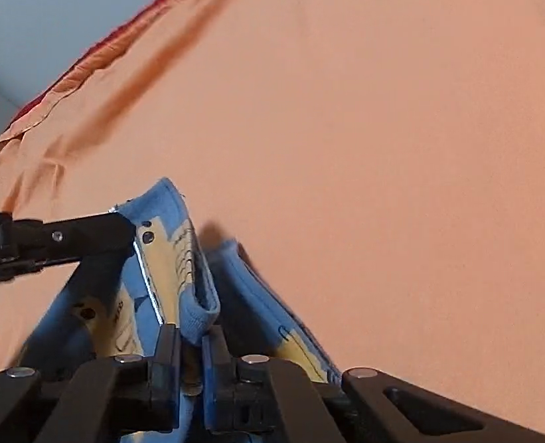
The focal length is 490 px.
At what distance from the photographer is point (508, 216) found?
18.2cm

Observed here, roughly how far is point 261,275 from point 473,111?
0.132m

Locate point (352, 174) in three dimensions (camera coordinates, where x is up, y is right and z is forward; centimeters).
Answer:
(2.4, 4.1, 25.0)

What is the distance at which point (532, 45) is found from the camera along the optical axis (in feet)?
0.711

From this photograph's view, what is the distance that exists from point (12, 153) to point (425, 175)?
0.715 metres

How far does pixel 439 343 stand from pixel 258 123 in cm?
20.5

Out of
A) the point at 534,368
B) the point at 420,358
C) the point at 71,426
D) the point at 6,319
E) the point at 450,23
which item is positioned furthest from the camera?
the point at 6,319

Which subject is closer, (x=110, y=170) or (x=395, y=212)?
(x=395, y=212)

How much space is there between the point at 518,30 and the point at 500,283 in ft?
0.469

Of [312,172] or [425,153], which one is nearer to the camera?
[425,153]

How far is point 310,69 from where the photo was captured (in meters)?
0.332

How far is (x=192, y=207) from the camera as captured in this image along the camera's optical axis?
1.047 ft

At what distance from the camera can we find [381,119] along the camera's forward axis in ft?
0.851

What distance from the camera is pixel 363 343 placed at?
0.627ft

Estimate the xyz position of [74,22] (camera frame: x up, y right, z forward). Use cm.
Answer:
(74.4, -70.9, 162.9)

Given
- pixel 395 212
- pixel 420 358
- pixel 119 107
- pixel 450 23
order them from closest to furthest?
pixel 420 358, pixel 395 212, pixel 450 23, pixel 119 107

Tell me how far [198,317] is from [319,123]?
0.166 m

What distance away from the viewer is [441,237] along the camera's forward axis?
197mm

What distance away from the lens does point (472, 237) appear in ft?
0.616

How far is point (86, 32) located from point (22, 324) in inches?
62.95

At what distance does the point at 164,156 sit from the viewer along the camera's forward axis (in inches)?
15.02

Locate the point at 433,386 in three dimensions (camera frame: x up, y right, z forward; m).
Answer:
(-0.057, 0.058, 0.163)

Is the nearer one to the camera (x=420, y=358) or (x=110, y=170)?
(x=420, y=358)
